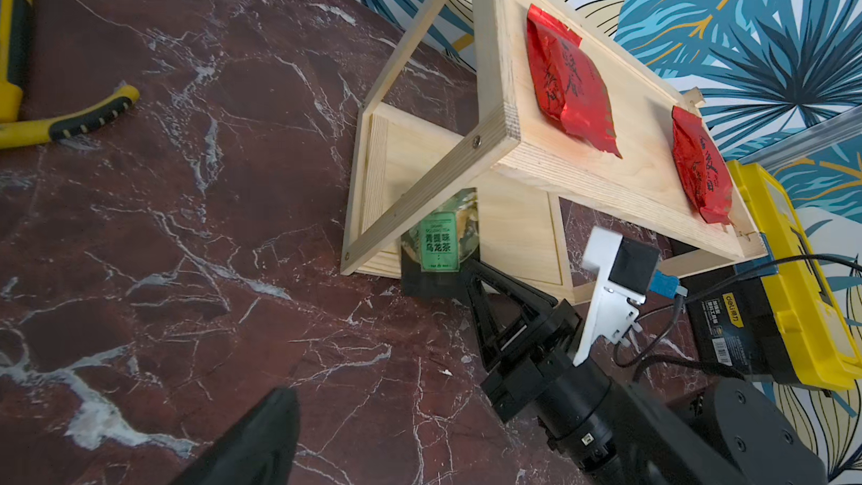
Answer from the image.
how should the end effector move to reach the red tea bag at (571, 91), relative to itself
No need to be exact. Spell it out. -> Seven centimetres to the right; four centimetres up; fifteen centimetres forward
